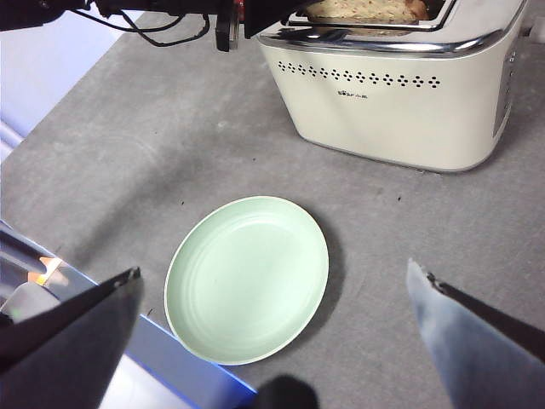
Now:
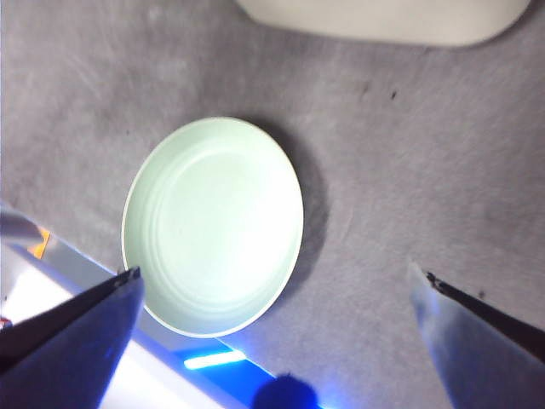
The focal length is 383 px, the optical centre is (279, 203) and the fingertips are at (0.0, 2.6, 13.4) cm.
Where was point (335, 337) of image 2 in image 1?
[343, 375]
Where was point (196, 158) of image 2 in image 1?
[240, 226]
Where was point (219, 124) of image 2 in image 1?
[266, 201]
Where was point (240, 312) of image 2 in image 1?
[259, 348]
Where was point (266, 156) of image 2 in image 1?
[301, 226]
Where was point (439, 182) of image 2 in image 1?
[431, 260]
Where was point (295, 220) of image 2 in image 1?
[320, 274]
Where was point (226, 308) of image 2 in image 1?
[249, 345]
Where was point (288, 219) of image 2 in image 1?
[314, 275]
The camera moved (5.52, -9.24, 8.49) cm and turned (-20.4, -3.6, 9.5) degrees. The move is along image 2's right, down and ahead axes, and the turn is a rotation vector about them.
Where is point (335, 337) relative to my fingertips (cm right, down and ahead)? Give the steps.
In image 1: (343, 375)
Lens distortion: small
Without the rotation = (343, 375) rotated by (20.4, 3.6, -9.5) degrees = (377, 217)
Parallax in y = 217 − 337 = -120 px
Pixels from centre = 217 − 203 = 14 px
Depth = (focal length × move down − pixels from centre × move ahead) / parallax = (383 × (-9.24) − 14 × 8.49) / (-120) = (-3538.92 − 118.86) / (-120) = -3657.78 / (-120) = 30.5 cm
Right of the camera = (x − centre x) × depth / focal length = (335 − 279) × 30.5 / 383 = 4.5 cm
Down from the camera = (y − centre y) × depth / focal length = (337 − 203) × 30.5 / 383 = 10.7 cm
From the fingertips = (right, down, depth) − fingertips = (4.5, 10.7, 30.5) − (0.0, 2.6, 13.4) = (4.5, 8.1, 17.1) cm
Between the fingers? no
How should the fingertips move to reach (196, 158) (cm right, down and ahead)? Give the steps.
In image 1: (240, 226)
Lens distortion: small
Without the rotation = (240, 226) rotated by (20.4, 3.6, -9.5) degrees = (256, 91)
Parallax in y = 91 − 158 = -67 px
Pixels from centre = 91 − 203 = -112 px
Depth = (focal length × move down − pixels from centre × move ahead) / parallax = (383 × (-9.24) − (-112) × 8.49) / (-67) = (-3538.92 − (-950.88)) / (-67) = -2588.04 / (-67) = 38.6 cm
Right of the camera = (x − centre x) × depth / focal length = (196 − 279) × 38.6 / 383 = -8.4 cm
Down from the camera = (y − centre y) × depth / focal length = (158 − 203) × 38.6 / 383 = -4.5 cm
From the fingertips = (right, down, depth) − fingertips = (-8.4, -4.5, 38.6) − (0.0, 2.6, 13.4) = (-8.4, -7.1, 25.2) cm
Between the fingers? no
